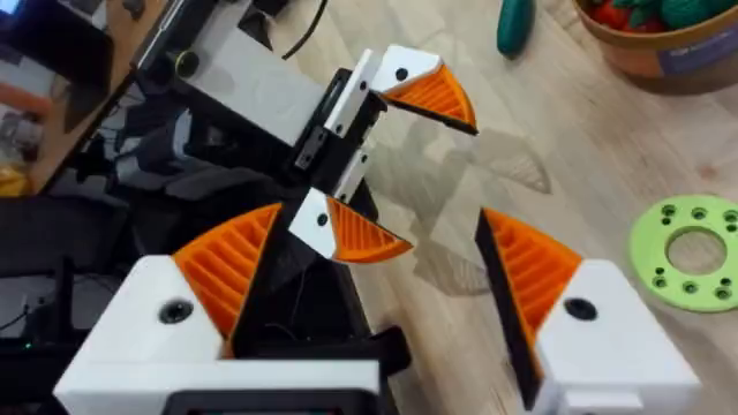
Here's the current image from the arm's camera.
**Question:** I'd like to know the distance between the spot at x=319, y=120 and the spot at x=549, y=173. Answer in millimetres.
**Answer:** About 235 millimetres apart.

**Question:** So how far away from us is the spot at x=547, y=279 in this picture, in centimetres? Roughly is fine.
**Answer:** Somewhere near 13 centimetres.

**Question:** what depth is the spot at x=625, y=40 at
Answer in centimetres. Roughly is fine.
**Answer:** Roughly 32 centimetres.

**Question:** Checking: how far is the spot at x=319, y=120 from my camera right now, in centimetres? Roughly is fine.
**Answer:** Its depth is about 34 centimetres.

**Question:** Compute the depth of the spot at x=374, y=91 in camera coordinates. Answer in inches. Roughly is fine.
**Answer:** Close to 14 inches.

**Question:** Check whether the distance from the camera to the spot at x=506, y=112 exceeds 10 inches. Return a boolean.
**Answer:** True

